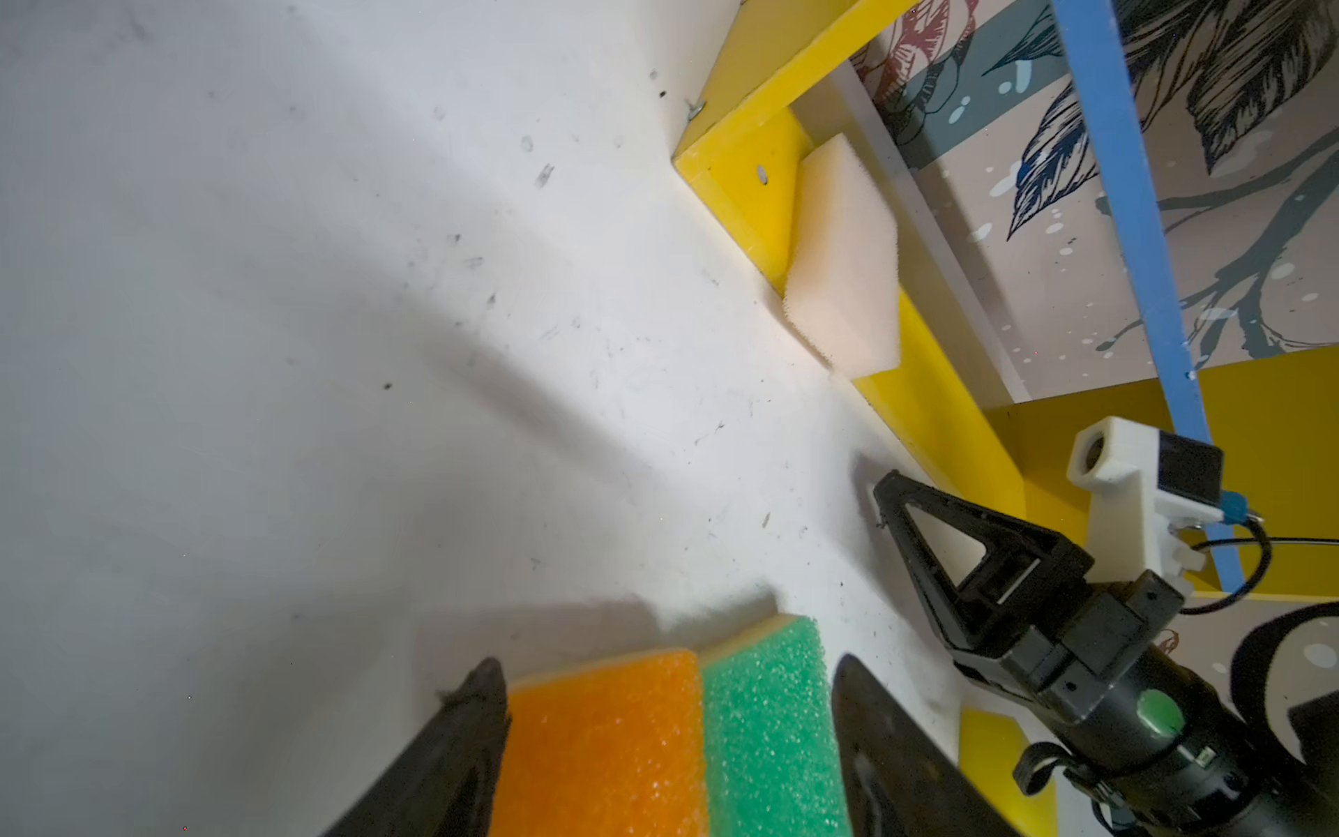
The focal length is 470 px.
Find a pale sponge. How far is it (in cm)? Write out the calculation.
Position in the image: (839, 306)
Opposite edges: (837, 136), (842, 374)
Size in pixels = sqrt((842 - 837)^2 + (374 - 136)^2) = 238 px
Actual size: about 12.5 cm
Distance = focal length * actual size / size in pixels = 470 * 12.5 / 238 = 24.7 cm
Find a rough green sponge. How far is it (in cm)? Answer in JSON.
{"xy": [774, 768], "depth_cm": 16.3}
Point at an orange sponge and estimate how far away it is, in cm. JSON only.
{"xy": [602, 757], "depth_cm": 11.7}
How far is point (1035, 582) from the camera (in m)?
0.210
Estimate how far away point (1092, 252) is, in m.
0.553
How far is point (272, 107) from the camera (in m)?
0.113
